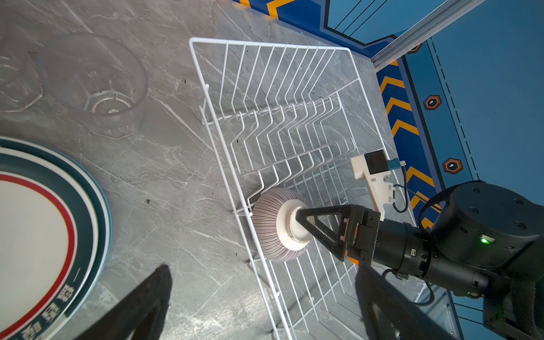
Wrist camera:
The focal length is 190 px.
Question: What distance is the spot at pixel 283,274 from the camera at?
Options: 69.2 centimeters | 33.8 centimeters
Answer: 33.8 centimeters

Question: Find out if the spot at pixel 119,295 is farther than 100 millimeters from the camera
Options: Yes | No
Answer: Yes

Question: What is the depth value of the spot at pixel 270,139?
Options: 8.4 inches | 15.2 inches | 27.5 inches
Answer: 15.2 inches

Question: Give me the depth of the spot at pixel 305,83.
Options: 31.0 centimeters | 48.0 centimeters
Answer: 48.0 centimeters

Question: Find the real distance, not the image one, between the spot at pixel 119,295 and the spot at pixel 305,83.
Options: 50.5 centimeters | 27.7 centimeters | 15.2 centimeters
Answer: 50.5 centimeters

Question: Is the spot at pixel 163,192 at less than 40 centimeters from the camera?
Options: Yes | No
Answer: Yes

